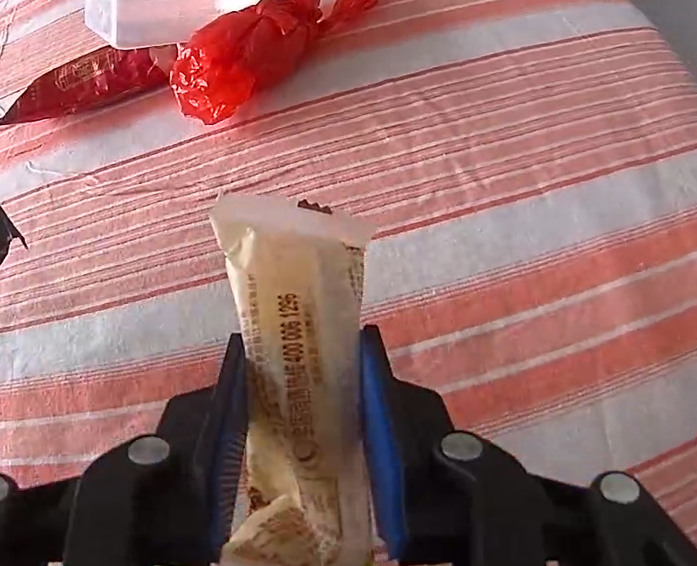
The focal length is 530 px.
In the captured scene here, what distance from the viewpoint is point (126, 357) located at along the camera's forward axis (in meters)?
0.193

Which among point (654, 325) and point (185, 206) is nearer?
point (654, 325)

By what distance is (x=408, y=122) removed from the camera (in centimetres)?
22.4

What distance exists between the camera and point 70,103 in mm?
252

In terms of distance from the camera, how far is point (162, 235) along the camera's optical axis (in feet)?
0.713

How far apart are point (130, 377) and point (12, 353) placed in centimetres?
6.7

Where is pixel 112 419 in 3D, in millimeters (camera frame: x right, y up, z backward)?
(-88, -54, -181)

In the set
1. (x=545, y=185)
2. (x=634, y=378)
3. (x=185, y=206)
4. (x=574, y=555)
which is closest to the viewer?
(x=574, y=555)

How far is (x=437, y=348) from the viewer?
0.178 meters

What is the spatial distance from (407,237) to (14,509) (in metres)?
0.163

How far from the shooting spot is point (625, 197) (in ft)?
0.625

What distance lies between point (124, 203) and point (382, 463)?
192 millimetres

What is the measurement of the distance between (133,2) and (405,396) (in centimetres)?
22.0

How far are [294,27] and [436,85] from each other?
0.239ft

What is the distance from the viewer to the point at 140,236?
21.9 cm

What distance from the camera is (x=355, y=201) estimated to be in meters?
0.210

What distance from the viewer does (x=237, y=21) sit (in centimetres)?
22.6

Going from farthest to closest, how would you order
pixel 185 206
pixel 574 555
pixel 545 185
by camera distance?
pixel 185 206 > pixel 545 185 > pixel 574 555

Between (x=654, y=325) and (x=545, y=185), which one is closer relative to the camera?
(x=654, y=325)

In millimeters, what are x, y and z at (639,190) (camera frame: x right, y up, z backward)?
(121, 35, -191)

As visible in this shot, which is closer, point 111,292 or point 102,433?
point 102,433

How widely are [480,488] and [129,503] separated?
2.01 inches

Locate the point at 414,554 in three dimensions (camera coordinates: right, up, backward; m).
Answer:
(0.011, -0.041, -0.071)
